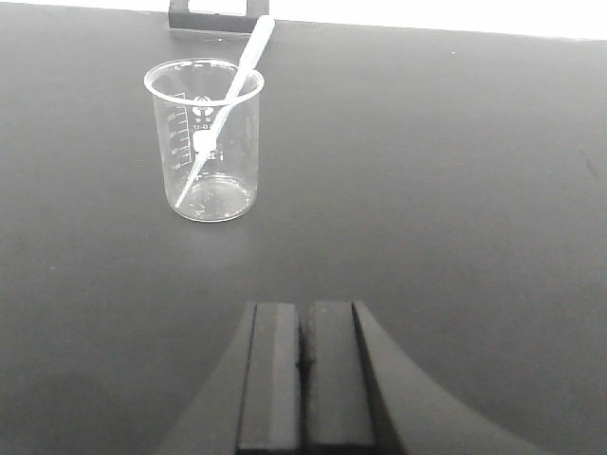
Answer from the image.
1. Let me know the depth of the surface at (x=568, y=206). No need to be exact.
About 37 cm.
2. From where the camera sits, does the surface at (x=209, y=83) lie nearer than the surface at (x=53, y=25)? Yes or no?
yes
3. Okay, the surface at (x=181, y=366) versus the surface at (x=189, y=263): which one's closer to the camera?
The nearer one is the surface at (x=181, y=366).
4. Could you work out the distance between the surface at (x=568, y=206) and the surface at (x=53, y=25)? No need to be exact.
68 cm or so.
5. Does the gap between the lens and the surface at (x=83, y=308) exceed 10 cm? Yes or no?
yes
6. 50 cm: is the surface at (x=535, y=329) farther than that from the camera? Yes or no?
no
